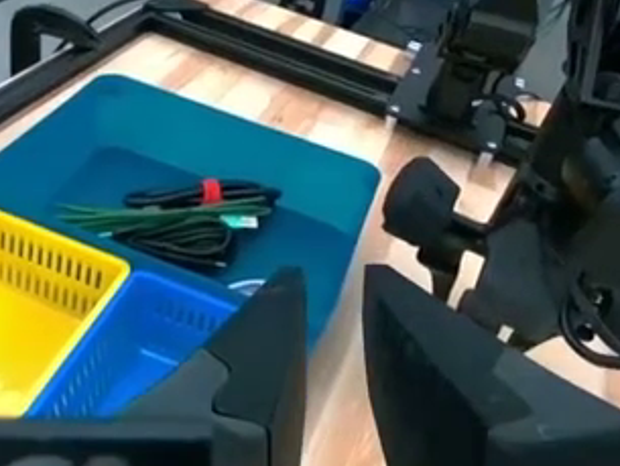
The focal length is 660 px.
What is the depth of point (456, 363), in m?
0.071
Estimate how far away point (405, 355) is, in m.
0.081
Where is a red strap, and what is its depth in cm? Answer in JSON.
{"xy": [210, 184], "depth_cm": 53.0}
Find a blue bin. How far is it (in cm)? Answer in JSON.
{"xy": [129, 137], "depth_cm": 58.7}
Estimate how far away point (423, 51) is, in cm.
84.9
